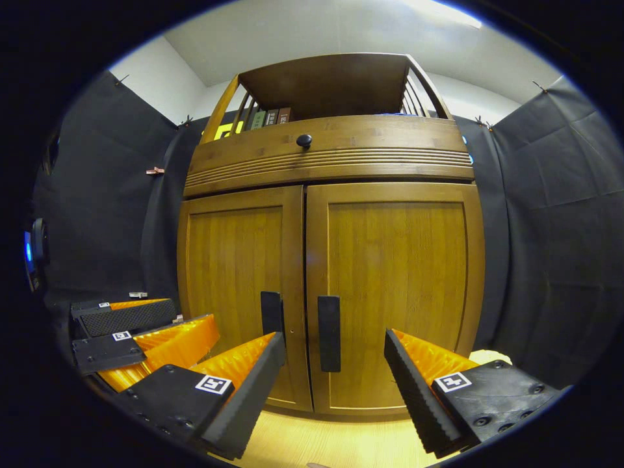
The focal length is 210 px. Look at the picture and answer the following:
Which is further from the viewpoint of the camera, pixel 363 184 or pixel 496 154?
pixel 496 154

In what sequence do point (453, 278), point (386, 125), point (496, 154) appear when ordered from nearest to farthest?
point (453, 278), point (386, 125), point (496, 154)

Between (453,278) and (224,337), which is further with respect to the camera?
(224,337)

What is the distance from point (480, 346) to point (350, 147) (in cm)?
125.4

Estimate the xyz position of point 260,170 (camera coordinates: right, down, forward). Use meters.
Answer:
(-0.095, -0.129, 0.352)

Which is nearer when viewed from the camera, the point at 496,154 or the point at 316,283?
the point at 316,283

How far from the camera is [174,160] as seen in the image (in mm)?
922

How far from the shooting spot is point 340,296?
0.958 feet

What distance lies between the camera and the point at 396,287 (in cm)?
27.1

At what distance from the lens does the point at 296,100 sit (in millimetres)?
675

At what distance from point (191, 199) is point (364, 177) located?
0.355 metres

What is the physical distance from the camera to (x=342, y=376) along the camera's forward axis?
274mm

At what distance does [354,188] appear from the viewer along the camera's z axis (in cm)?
30.3

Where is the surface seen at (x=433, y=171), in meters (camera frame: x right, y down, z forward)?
(0.189, -0.114, 0.274)

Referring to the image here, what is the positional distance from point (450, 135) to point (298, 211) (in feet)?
1.038

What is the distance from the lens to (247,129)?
0.695m

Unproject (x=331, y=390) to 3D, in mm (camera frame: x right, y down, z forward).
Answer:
(25, 323, 275)

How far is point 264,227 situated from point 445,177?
1.012 ft

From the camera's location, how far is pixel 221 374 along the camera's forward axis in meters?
0.077

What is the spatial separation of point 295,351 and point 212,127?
2.040 ft

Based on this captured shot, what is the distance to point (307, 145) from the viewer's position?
329mm

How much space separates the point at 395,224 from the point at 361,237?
0.055 metres

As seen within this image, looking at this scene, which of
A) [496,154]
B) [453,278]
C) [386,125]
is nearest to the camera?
[453,278]
